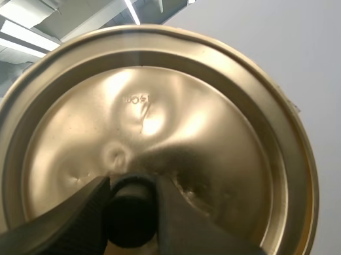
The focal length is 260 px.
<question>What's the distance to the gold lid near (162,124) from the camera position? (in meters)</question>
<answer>about 0.132m</answer>
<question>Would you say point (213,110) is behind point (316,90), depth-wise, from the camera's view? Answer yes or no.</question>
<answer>no</answer>
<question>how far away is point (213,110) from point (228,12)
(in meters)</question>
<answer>about 0.471m</answer>
